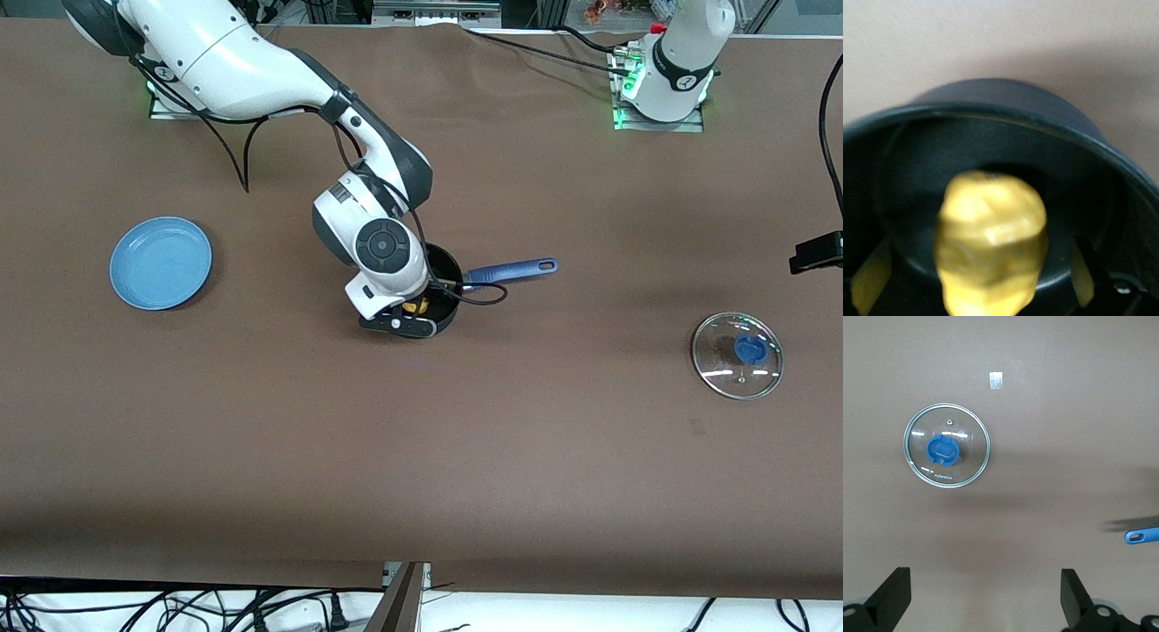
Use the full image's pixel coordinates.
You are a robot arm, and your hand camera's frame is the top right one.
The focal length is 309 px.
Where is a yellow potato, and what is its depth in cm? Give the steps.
Location: (990, 241)
Endpoints: (934, 245), (1048, 245)
Size in pixels = 1048 - 934 = 114 px
True size ≈ 5.9 cm
Distance = focal length × true size / size in pixels = 309 × 5.9 / 114 = 16.0 cm
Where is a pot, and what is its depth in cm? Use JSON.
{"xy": [1010, 109], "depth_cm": 10.0}
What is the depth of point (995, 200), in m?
0.148
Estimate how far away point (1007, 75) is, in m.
0.173
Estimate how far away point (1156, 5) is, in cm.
15.7
